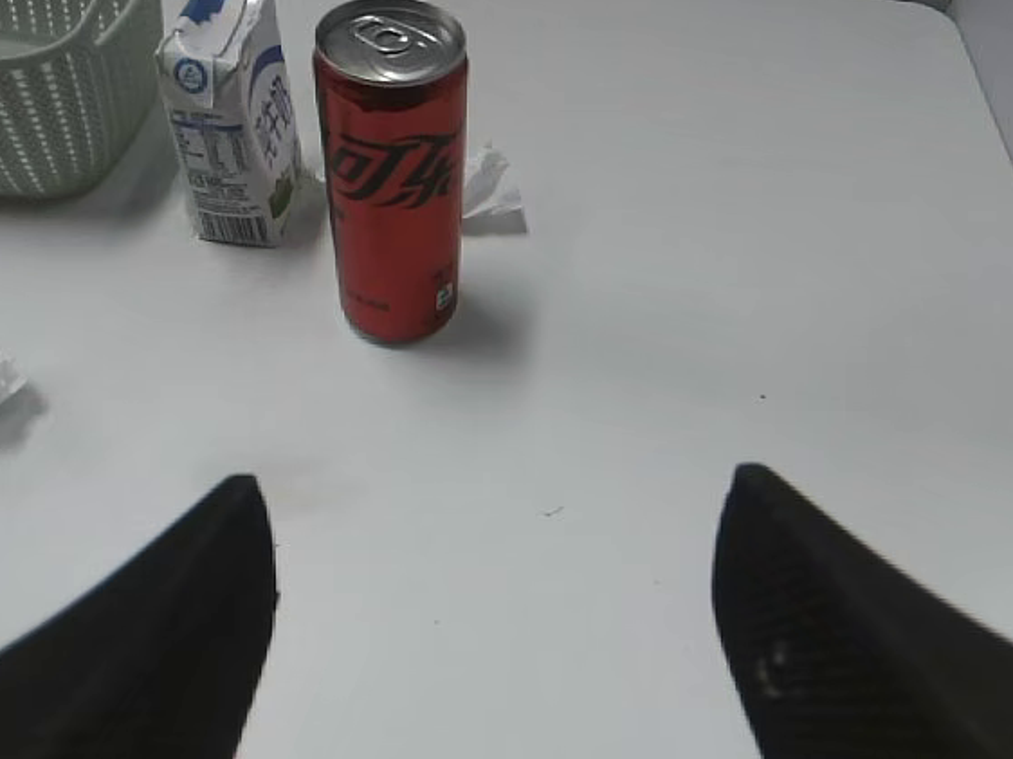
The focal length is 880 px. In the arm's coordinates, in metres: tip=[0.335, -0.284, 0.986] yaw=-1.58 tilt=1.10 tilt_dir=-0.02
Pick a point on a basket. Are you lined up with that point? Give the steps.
Basket: at (29, 71)
Where the gripper would land if lowered vertically: below the image
Error right in the image ≈ -0.187 m
Error up in the image ≈ 0.270 m
Image right, in the arm's axes = (cos(yaw), sin(yaw)) = (cos(-1.58), sin(-1.58)) = (-0.009, -1.000)
Image up, in the arm's axes = (-sin(yaw), cos(yaw)) = (1.000, -0.009)
Move = error right × image right + error up × image up = -0.187 × (-0.009, -1.000) + 0.270 × (1.000, -0.009) = (0.272, 0.185) m
Goal = tip + move = (0.335, -0.284) + (0.272, 0.185) = (0.607, -0.099) m
Distance to move = √(0.272² + 0.185²) = 0.329 m
Lined up (within 0.02 m)? 0.329 ≥ 0.02, so no
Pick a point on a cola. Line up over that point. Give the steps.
Cola: at (395, 170)
Where the gripper would land if lowered vertically: below the image
Error right in the image ≈ -0.033 m
Error up in the image ≈ 0.205 m
Image right, in the arm's axes = (cos(yaw), sin(yaw)) = (cos(-1.58), sin(-1.58)) = (-0.009, -1.000)
Image up, in the arm's axes = (-sin(yaw), cos(yaw)) = (1.000, -0.009)
Move = error right × image right + error up × image up = -0.033 × (-0.009, -1.000) + 0.205 × (1.000, -0.009) = (0.205, 0.031) m
Goal = tip + move = (0.335, -0.284) + (0.205, 0.031) = (0.540, -0.253) m
Distance to move = √(0.205² + 0.031²) = 0.207 m
Already lined up (within 0.02 m)? 0.207 ≥ 0.02, so no
